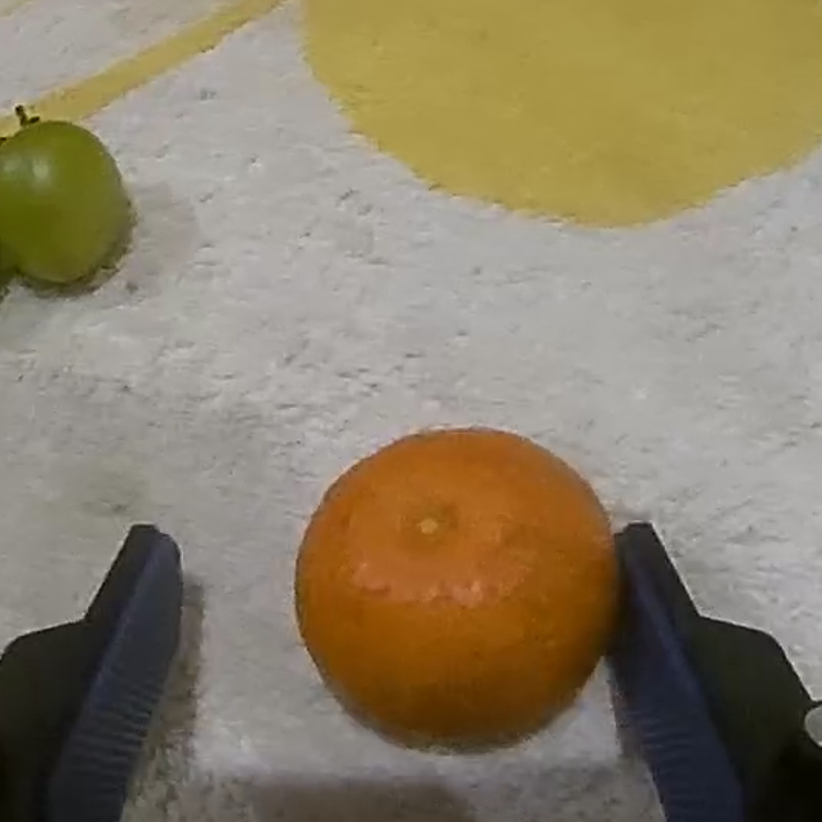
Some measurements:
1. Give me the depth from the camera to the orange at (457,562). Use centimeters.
10.0 cm from the camera.
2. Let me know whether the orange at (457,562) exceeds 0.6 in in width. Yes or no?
yes
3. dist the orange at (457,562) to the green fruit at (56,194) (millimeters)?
approx 105 mm
